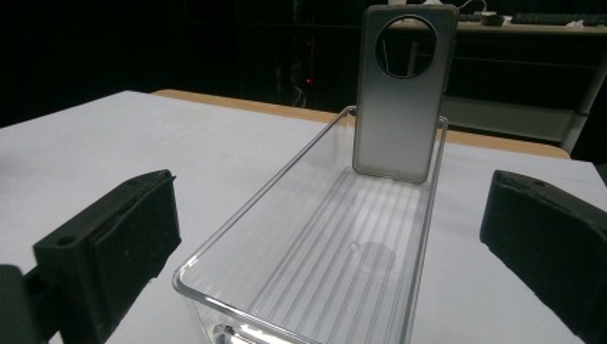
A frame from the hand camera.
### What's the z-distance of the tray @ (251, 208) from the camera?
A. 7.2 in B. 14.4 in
A

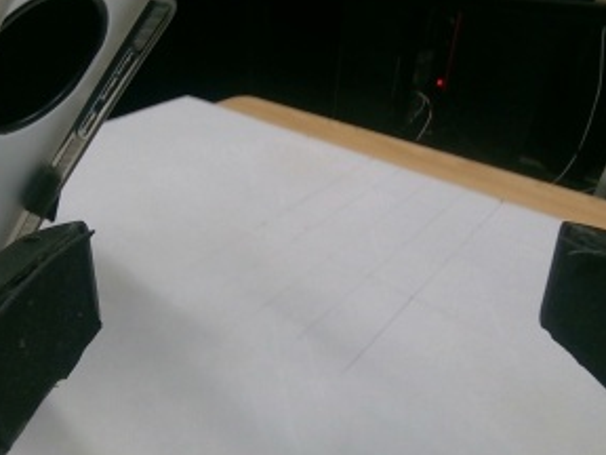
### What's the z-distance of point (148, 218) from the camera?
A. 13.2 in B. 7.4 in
A

